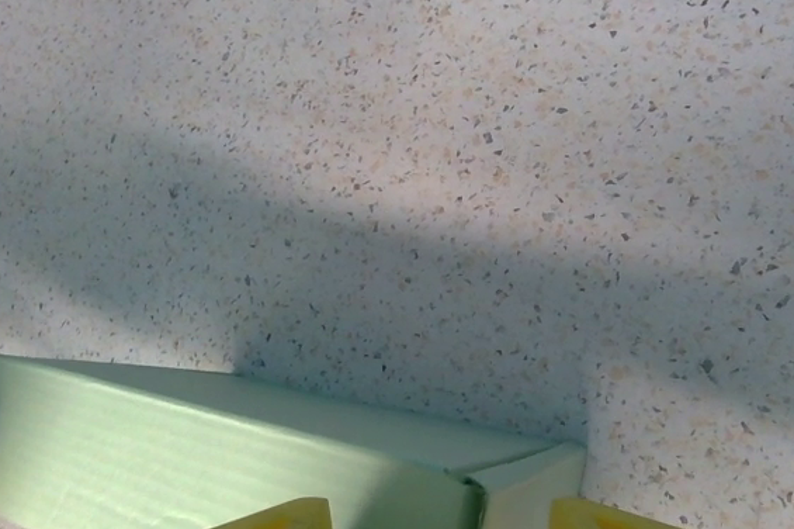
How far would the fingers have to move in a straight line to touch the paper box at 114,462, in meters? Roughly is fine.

0.08m

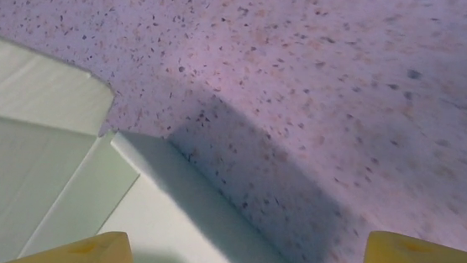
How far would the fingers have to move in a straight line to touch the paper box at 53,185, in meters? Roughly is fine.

0.09m

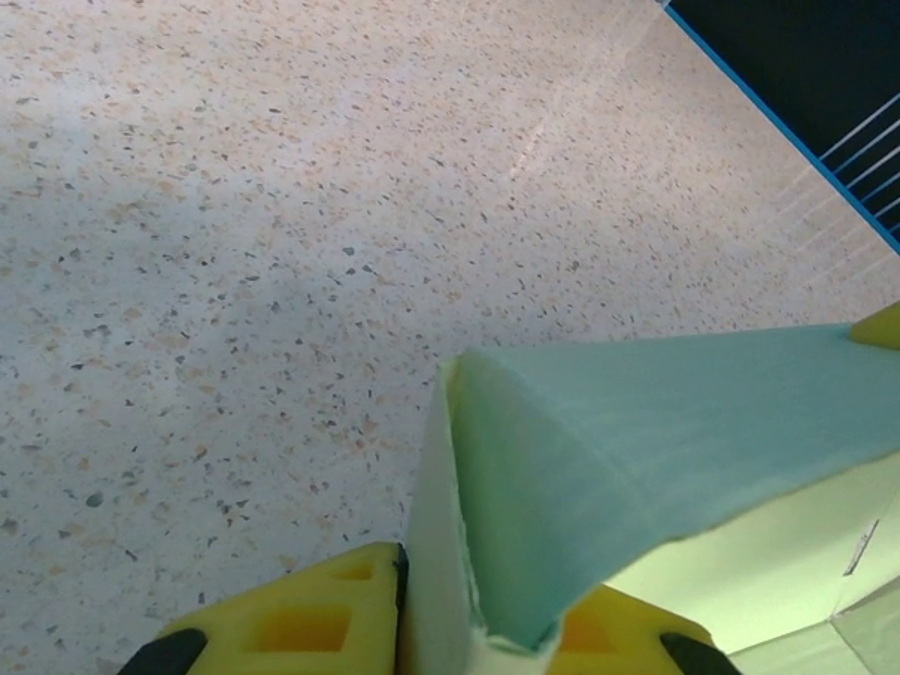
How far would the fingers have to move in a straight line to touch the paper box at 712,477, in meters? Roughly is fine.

0.05m

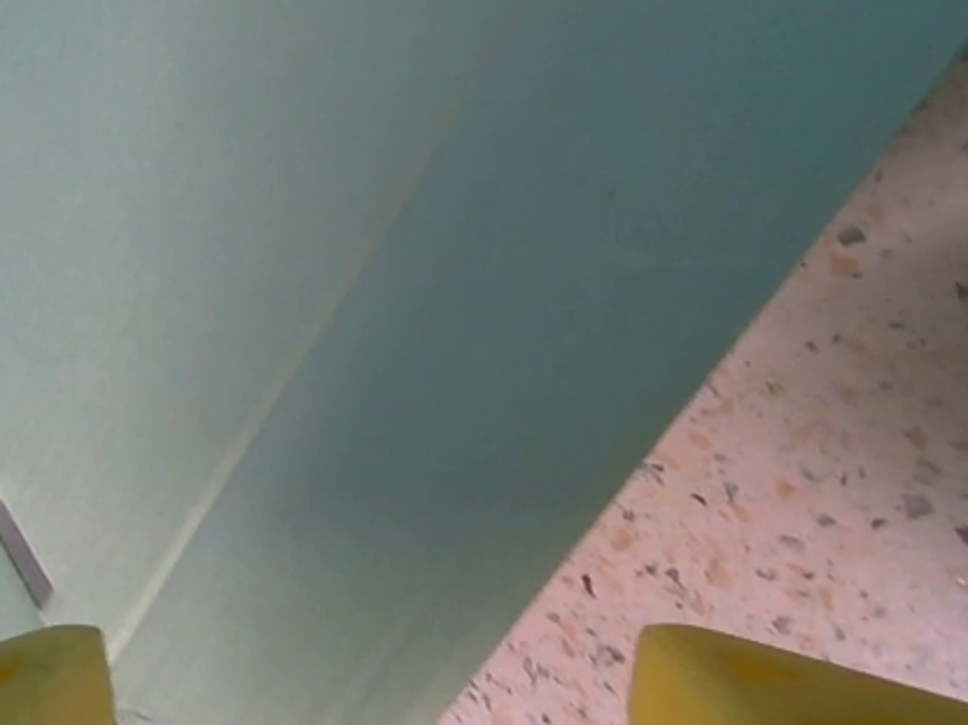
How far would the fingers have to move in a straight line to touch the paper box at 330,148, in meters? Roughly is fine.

0.06m

